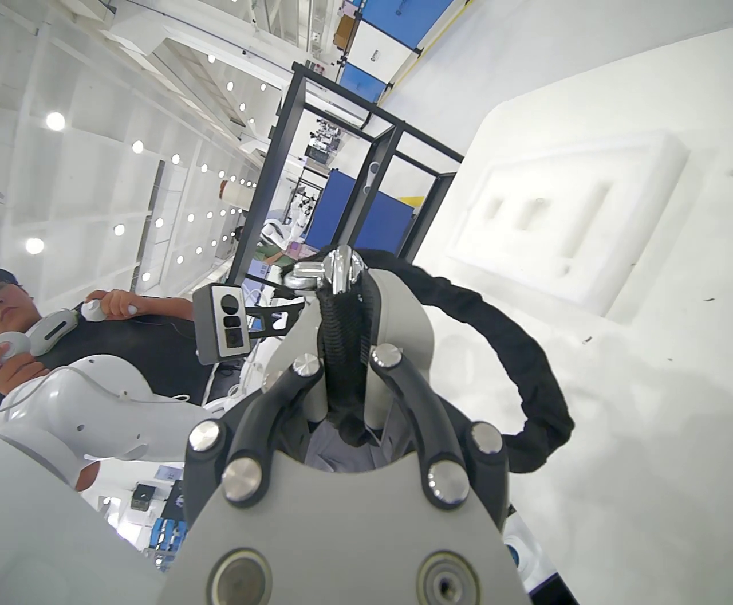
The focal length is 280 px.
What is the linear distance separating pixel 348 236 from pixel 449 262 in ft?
1.82

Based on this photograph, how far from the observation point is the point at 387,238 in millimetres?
2435

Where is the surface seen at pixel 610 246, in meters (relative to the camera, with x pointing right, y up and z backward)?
(0.274, 0.044, -0.277)

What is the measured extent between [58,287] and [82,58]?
102.57 inches

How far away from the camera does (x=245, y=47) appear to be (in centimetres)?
344.7

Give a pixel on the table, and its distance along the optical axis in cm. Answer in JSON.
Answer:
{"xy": [631, 458], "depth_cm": 22.7}

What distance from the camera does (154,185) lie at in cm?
429.9

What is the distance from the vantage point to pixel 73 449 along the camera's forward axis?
0.819 feet

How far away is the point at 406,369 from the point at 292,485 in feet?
0.14

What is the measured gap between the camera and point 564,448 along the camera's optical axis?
283 mm

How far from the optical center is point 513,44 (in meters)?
2.27

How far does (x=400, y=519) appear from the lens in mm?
52

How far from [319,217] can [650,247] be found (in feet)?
6.68

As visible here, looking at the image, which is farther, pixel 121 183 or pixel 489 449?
pixel 121 183

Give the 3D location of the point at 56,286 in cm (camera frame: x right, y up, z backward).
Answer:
(-364.7, 1.5, -319.5)

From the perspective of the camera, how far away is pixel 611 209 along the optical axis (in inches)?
11.23

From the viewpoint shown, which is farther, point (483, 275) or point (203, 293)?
point (483, 275)

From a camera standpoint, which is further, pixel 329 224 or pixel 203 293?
pixel 329 224

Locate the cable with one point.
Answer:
(516,373)
